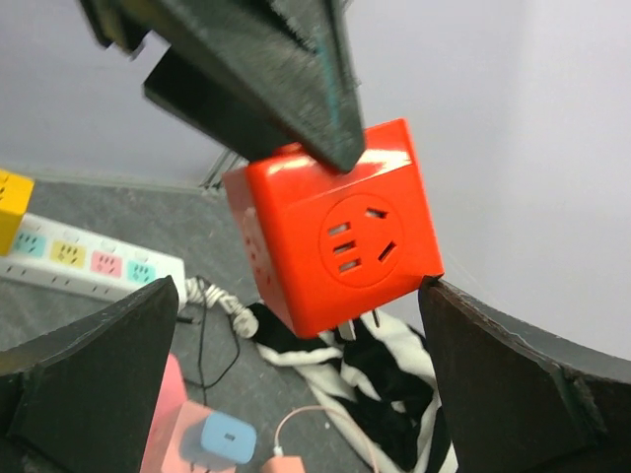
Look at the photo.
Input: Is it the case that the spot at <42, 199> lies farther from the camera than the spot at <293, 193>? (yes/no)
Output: Yes
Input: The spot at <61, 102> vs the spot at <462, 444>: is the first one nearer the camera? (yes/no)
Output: No
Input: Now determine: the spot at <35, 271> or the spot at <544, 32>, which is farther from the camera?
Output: The spot at <544, 32>
